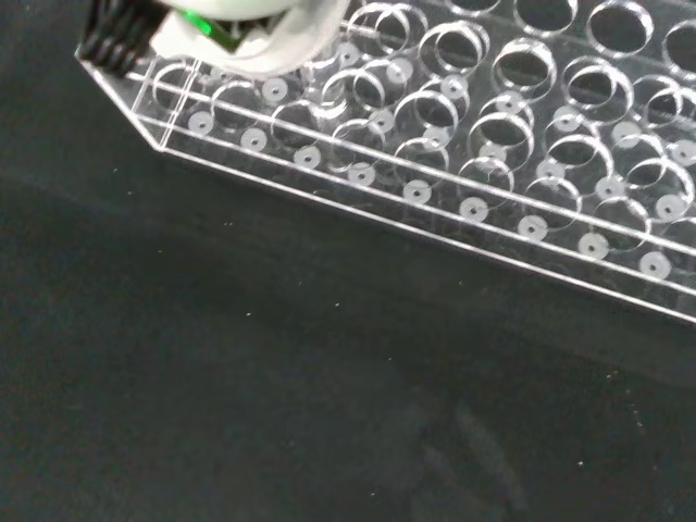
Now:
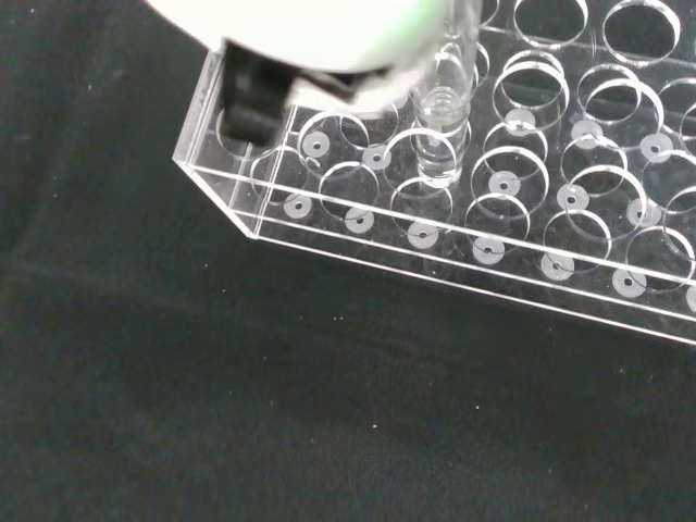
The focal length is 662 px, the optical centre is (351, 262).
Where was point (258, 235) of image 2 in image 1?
[165, 147]
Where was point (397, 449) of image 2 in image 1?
[266, 335]
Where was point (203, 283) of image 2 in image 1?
[111, 184]
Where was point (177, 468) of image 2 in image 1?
[72, 339]
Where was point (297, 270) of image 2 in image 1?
[196, 180]
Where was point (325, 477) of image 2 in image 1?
[201, 354]
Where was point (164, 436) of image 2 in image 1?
[63, 312]
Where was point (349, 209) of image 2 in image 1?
[247, 131]
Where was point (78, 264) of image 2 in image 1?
[1, 160]
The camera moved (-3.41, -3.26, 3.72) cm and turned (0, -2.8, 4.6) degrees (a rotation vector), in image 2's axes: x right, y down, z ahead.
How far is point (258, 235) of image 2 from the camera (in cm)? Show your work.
Same point in image 1: (165, 147)
Lens distortion: small
Without the rotation = (165, 147) rotated by (0, 2.8, -4.6) degrees = (191, 162)
Disparity in y = 162 - 235 = -73 px
Pixels from centre = 162 - 262 = -100 px
Depth = (focal length × move down - pixels from centre × move ahead) / disparity = (662 × (-3.26) - (-100) × 3.72) / (-73) = (-2158.12 - (-372)) / (-73) = -1786.12 / (-73) = 24.5 cm
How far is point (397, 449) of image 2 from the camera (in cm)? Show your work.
Same point in image 1: (266, 335)
Lens distortion: small
Without the rotation = (266, 335) rotated by (0, 2.8, -4.6) degrees = (305, 340)
Disparity in y = 340 - 449 = -109 px
Pixels from centre = 340 - 262 = 78 px
Depth = (focal length × move down - pixels from centre × move ahead) / disparity = (662 × (-3.26) - 78 × 3.72) / (-109) = (-2158.12 - 290.16) / (-109) = -2448.28 / (-109) = 22.5 cm
